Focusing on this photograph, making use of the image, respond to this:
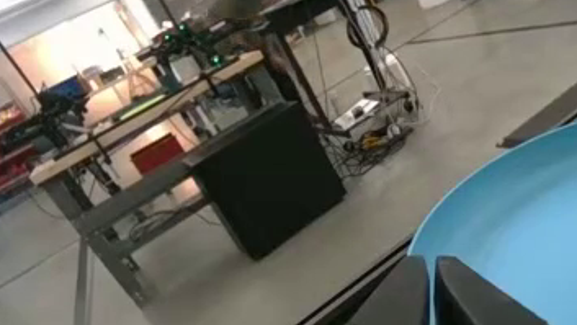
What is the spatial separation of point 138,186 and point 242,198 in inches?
19.58

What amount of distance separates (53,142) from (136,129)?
41.0 cm

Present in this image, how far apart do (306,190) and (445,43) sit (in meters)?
2.460

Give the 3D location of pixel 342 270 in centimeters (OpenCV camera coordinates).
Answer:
(21.9, 42.9, 208.2)

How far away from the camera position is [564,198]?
1.148 ft

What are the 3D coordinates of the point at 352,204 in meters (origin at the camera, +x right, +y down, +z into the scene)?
(0.317, 0.208, 2.561)

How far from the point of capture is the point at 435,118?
301.7 centimetres

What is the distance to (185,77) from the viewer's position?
2.960m

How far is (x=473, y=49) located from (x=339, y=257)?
238.6 cm

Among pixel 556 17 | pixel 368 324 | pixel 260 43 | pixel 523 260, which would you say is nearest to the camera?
pixel 368 324

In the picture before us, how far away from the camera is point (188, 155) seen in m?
2.577

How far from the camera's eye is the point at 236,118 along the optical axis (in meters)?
3.137

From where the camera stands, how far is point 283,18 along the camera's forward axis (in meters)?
3.096

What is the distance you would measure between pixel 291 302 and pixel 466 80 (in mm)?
2005

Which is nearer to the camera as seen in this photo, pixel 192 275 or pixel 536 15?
pixel 192 275

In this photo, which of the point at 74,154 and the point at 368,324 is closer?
the point at 368,324

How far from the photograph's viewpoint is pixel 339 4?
3182 millimetres

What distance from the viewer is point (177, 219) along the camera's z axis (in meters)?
2.656

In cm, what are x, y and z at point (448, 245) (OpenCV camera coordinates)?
(11.1, 5.8, 35.2)

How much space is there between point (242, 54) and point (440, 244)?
2.480 m

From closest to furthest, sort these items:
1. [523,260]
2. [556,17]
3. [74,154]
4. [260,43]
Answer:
[523,260] < [74,154] < [260,43] < [556,17]

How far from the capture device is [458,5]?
5261 mm

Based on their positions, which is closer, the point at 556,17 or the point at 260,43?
the point at 260,43
